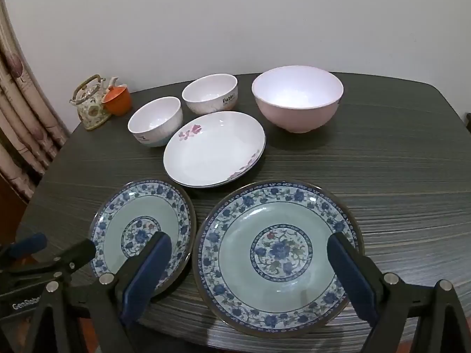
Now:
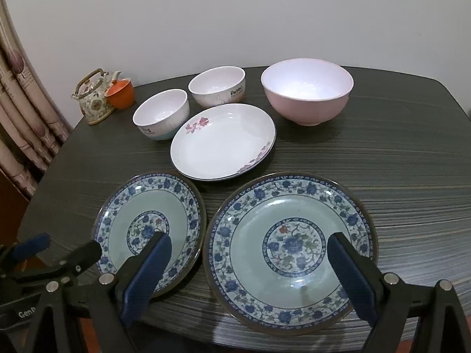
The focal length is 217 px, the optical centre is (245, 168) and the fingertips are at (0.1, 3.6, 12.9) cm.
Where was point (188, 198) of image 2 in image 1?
[180, 204]
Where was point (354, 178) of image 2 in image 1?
[343, 185]
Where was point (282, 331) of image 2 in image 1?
[269, 334]
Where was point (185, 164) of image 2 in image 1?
[177, 171]
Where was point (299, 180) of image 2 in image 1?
[287, 187]
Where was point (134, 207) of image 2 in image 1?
[128, 212]
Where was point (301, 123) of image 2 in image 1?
[291, 131]
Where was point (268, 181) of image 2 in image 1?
[256, 188]
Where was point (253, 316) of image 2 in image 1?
[240, 319]
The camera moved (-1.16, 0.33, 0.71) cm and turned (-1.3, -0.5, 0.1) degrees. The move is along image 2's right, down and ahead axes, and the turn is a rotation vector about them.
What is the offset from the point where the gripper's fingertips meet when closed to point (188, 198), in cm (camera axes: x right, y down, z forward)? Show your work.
Same point in image 1: (180, 204)
Lens distortion: small
Without the rotation = (180, 204) rotated by (1.3, 0.5, -0.1) degrees = (182, 199)
Parallax in x = 182 − 188 = -6 px, too small to triangulate
Estimated depth ≈ 28.5 cm
Right of the camera ≈ -7.7 cm
Down from the camera ≈ 4.1 cm
Offset = (right, down, depth) − fingertips = (-7.7, 4.1, 28.5) − (0.1, 3.6, 12.9) = (-7.8, 0.5, 15.6) cm
Would closing now pinch that exact spot? no
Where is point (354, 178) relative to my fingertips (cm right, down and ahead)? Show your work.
Same point in image 1: (343, 185)
Lens distortion: too large to triangulate
Estimated depth ≈ 26.9 cm
Right of the camera ≈ 14.8 cm
Down from the camera ≈ 1.4 cm
Offset = (right, down, depth) − fingertips = (14.8, 1.4, 26.9) − (0.1, 3.6, 12.9) = (14.7, -2.2, 14.0) cm
Would closing now pinch that exact spot? no
